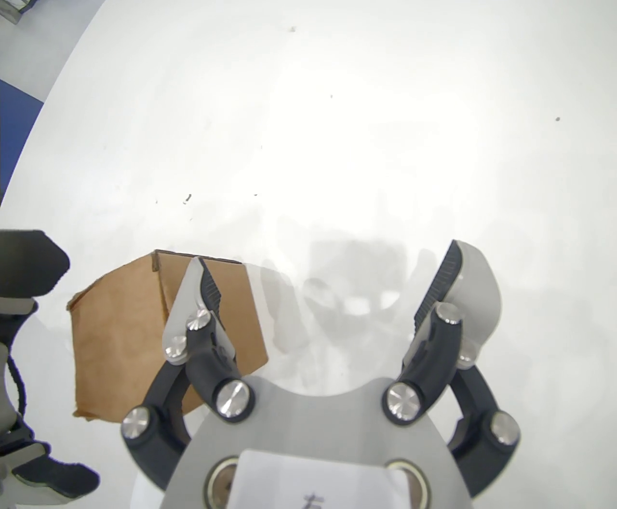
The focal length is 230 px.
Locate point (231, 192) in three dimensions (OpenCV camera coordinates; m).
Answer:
(-0.079, -0.050, 0.214)

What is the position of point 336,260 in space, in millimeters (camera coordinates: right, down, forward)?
(16, 11, 176)

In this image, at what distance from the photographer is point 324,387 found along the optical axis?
161 mm

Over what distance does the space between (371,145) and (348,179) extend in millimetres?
34

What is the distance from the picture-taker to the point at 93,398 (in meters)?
0.11

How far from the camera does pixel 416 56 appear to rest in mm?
191

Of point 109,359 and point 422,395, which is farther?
point 109,359

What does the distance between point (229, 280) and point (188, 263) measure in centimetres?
3.9

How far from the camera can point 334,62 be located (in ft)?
0.69

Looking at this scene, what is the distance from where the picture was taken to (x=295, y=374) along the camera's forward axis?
0.17m

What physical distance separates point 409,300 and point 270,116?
0.20 metres

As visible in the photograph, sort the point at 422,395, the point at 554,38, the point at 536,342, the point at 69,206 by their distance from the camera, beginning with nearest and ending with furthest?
the point at 422,395
the point at 536,342
the point at 554,38
the point at 69,206

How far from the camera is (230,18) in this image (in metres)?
0.27

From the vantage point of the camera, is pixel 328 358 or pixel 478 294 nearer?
pixel 478 294

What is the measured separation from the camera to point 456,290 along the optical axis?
0.08m

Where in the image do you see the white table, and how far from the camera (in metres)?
[337, 120], 0.199 metres

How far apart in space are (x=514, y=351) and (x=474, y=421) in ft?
0.33

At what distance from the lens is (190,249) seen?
21.5 centimetres
